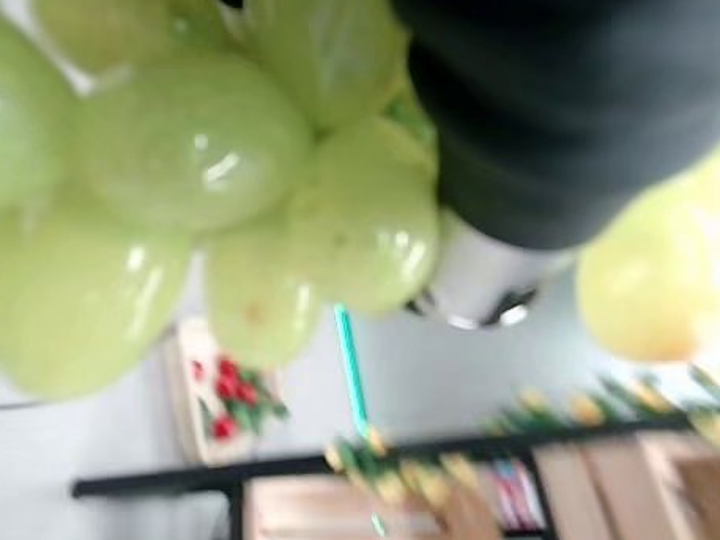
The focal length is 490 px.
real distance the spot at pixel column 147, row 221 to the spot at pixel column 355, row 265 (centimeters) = 3.3
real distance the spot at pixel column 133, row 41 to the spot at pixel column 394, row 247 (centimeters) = 5.5
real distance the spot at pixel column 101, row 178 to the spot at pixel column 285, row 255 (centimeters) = 3.1
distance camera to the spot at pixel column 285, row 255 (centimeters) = 8.4
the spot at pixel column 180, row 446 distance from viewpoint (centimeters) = 114.7
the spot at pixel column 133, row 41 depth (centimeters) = 7.8
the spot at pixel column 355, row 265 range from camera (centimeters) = 7.9
